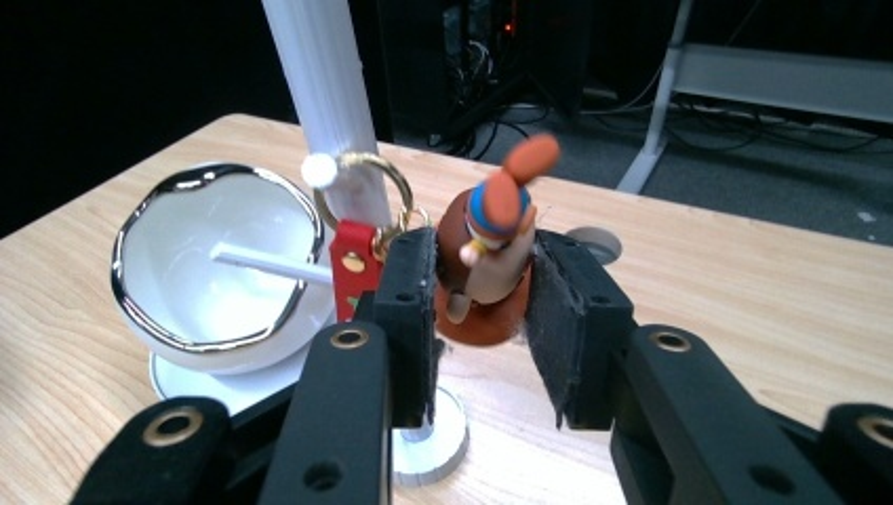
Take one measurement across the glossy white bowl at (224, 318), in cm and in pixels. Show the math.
Physical size ≈ 12.5 cm
Opposite edges: (223, 165), (223, 373)
Apparent size = 373 − 165 = 208 px
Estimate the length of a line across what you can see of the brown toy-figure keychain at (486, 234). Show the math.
Physical size ≈ 2.1 cm
Opposite edges: (438, 224), (531, 244)
Apparent size = √((531 − 438)² + (244 − 224)²) = 95 px
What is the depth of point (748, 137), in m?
1.64
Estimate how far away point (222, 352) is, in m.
0.25
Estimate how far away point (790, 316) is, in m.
0.31
